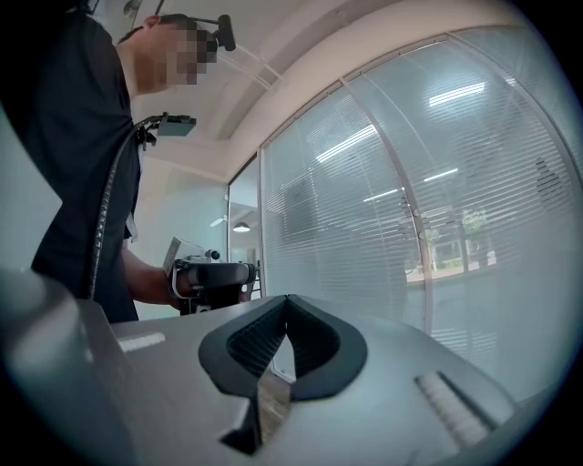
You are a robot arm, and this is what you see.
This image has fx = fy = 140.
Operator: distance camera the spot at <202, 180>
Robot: 82.9 in
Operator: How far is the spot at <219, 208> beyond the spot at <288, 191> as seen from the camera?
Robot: 40.1 in
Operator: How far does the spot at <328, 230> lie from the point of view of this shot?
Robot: 34.2 in
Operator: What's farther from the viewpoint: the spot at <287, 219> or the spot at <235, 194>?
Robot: the spot at <235, 194>
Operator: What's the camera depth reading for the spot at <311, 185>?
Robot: 39.4 in
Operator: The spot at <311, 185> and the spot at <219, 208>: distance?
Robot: 71.4 in
